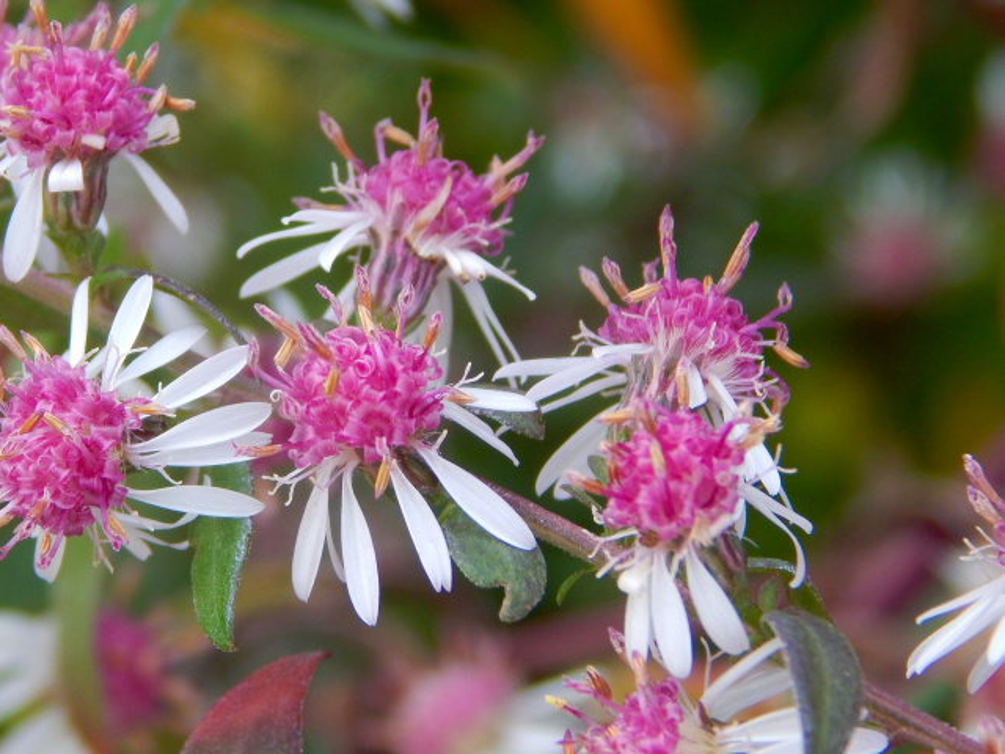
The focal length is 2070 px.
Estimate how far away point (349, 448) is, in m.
0.07
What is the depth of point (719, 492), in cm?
6.5
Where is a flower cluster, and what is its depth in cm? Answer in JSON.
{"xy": [410, 222], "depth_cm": 7.5}
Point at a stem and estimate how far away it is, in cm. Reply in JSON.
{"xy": [919, 726], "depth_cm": 6.5}
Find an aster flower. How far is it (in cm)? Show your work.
Position in the image: (383, 435)
Edge pixels: (321, 288), (437, 589)
Size in pixels = √((437 − 321)² + (589 − 288)²) = 323 px
Real size ≈ 1.1 cm
Depth = focal length × real size / size in pixels = 2070 × 1.1 / 323 = 7.0 cm
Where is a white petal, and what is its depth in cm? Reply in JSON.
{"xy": [358, 555], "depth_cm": 7.0}
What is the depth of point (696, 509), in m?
0.07
